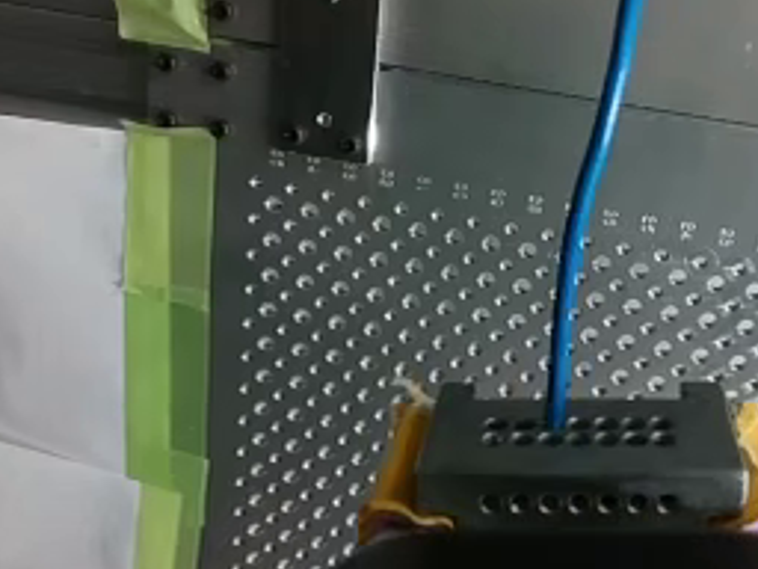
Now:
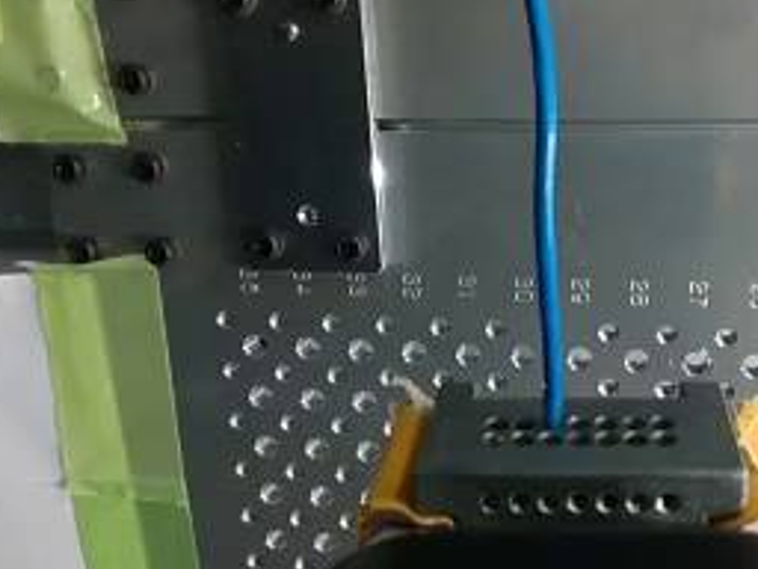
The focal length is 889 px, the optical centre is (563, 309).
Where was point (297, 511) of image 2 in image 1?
[284, 324]
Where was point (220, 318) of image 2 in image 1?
[253, 181]
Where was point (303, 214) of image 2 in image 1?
[321, 118]
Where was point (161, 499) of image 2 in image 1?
[189, 302]
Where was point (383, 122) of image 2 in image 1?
[384, 66]
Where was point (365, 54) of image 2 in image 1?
[379, 20]
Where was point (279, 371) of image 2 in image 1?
[287, 224]
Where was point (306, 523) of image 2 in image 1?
[289, 333]
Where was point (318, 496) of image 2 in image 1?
[301, 315]
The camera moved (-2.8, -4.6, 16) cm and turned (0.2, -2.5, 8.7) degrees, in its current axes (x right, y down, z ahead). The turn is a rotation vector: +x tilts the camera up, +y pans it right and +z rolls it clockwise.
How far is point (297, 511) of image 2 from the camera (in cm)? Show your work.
Same point in image 1: (284, 324)
Lens distortion: small
Without the rotation = (284, 324) rotated by (-0.2, 2.5, -8.7) degrees = (331, 365)
Shift in y = 365 - 511 = -146 px
Pixels from centre = 365 - 309 = 56 px
Depth = (focal length * move down - pixels from centre * move ahead) / shift = (889 * (-4.6) - 56 * 16) / (-146) = (-4089.4 - 896) / (-146) = -4985.4 / (-146) = 34.1 cm
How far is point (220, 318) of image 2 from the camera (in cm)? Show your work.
Same point in image 1: (253, 181)
Lens distortion: small
Without the rotation = (253, 181) rotated by (-0.2, 2.5, -8.7) degrees = (281, 231)
Shift in y = 231 - 318 = -87 px
Pixels from centre = 231 - 309 = -78 px
Depth = (focal length * move down - pixels from centre * move ahead) / shift = (889 * (-4.6) - (-78) * 16) / (-87) = (-4089.4 - (-1248)) / (-87) = -2841.4 / (-87) = 32.7 cm
